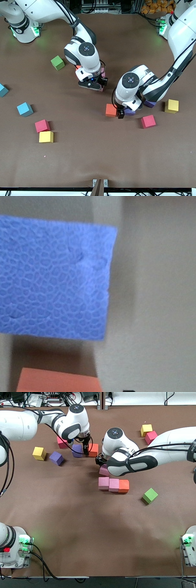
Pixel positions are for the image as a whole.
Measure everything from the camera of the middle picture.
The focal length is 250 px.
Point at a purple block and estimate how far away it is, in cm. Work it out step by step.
Pixel: (51, 277)
Edges: (45, 336), (55, 221)
Size in the image = √((55 - 45)² + (336 - 221)²) = 115 px
Physical size ≈ 5.9 cm
Depth = focal length × physical size / size in the image = 250 × 5.9 / 115 = 12.8 cm
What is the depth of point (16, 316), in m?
0.130
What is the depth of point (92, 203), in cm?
17.5
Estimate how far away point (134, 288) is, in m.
0.189
